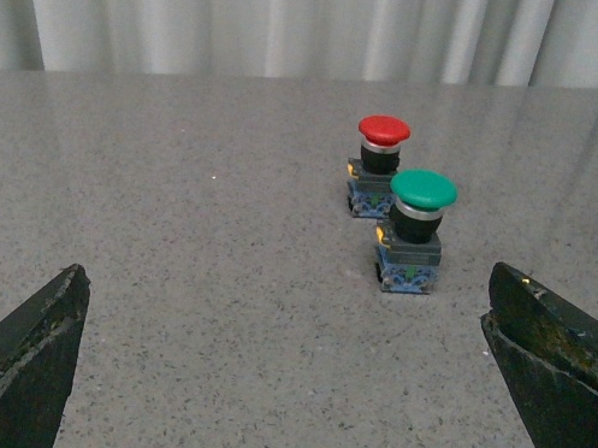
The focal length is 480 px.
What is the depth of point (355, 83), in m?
0.653
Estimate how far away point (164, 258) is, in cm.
32.9
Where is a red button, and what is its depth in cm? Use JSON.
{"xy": [384, 130], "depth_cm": 35.1}
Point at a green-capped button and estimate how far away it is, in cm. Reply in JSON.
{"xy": [421, 188], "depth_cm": 27.0}
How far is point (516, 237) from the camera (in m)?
0.358
